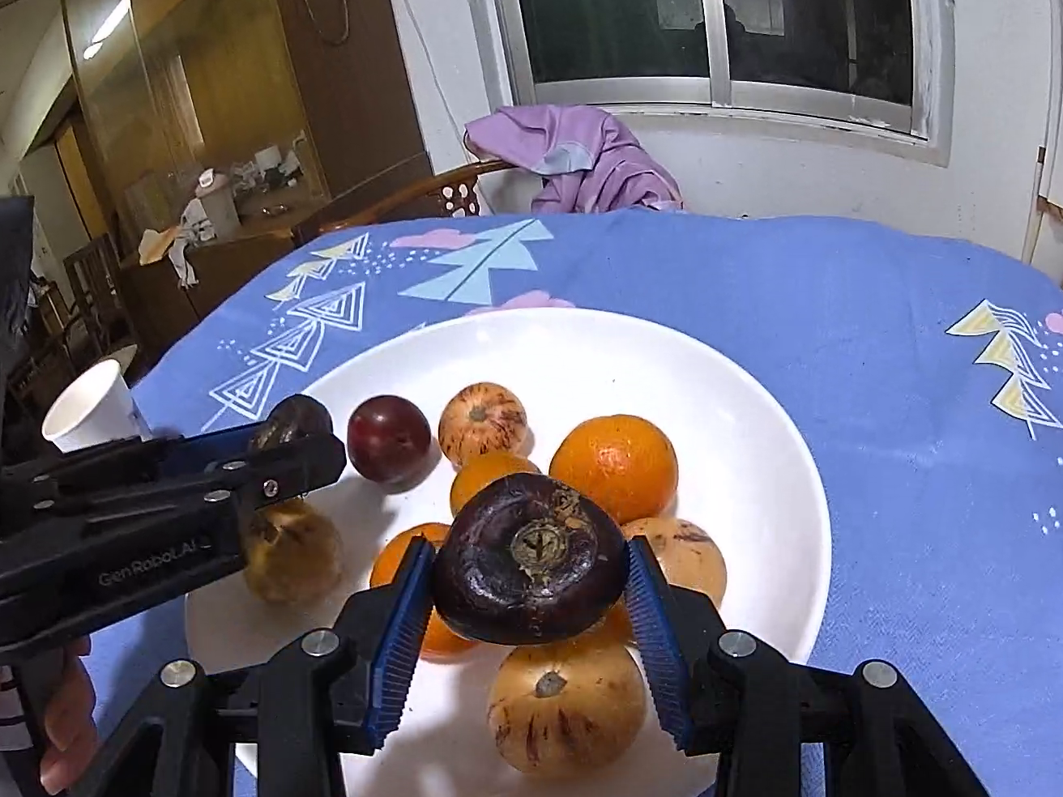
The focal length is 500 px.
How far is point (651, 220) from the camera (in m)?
0.401
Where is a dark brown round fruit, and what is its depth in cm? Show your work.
Location: (530, 563)
Endpoints: (450, 530), (610, 606)
Span in pixels = sqrt((610 - 450)**2 + (606 - 530)**2) = 177 px
True span ~ 4.1 cm
Depth = focal length * true span / span in pixels = 500 * 4.1 / 177 = 11.6 cm
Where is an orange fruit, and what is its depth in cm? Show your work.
Location: (620, 460)
Endpoints: (573, 430), (671, 499)
Span in pixels = sqrt((671 - 573)**2 + (499 - 430)**2) = 120 px
True span ~ 4.2 cm
Depth = focal length * true span / span in pixels = 500 * 4.2 / 120 = 17.5 cm
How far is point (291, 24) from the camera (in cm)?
70.4
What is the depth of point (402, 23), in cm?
98.7
